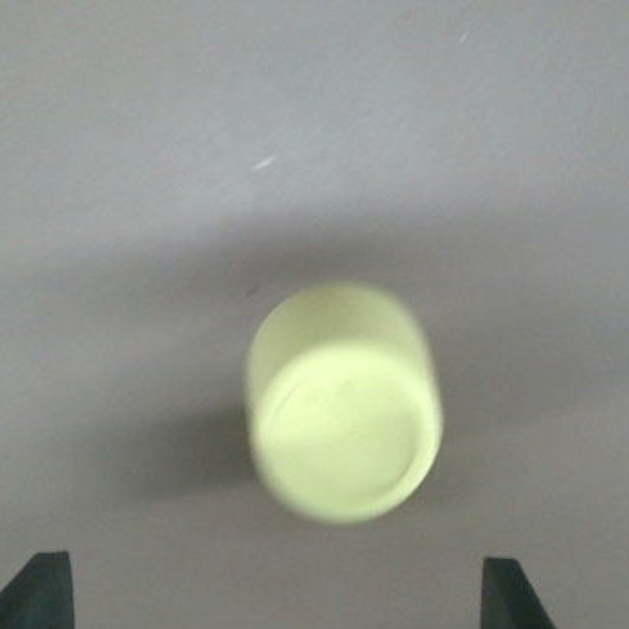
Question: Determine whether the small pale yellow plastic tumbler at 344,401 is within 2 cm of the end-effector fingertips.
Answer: Nope

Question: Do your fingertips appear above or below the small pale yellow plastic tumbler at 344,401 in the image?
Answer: Below

